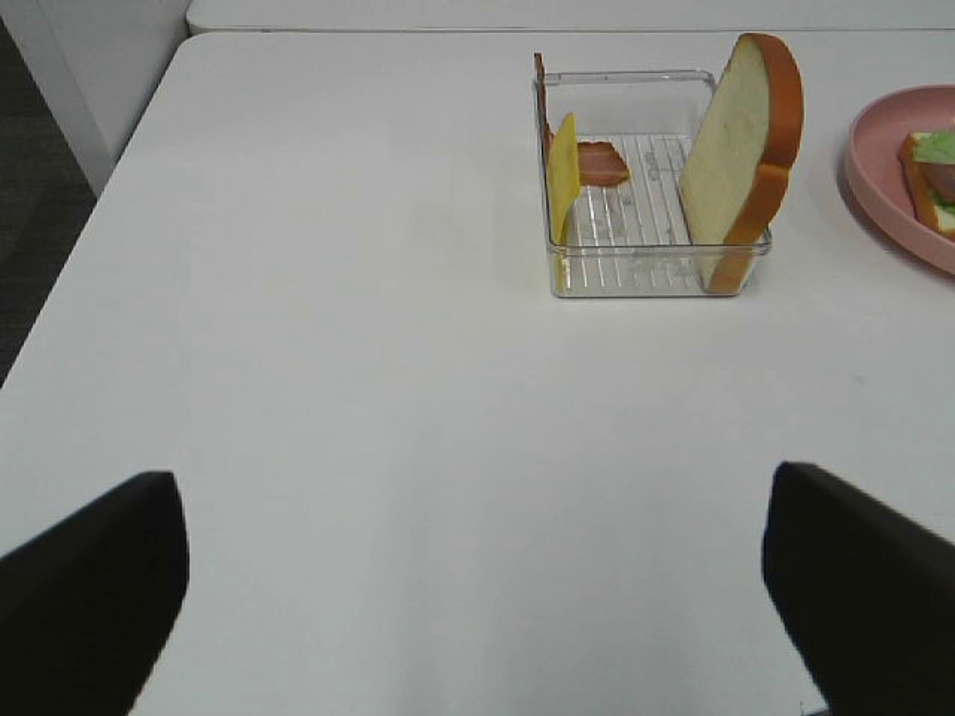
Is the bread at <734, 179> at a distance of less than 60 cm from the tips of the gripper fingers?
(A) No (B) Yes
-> B
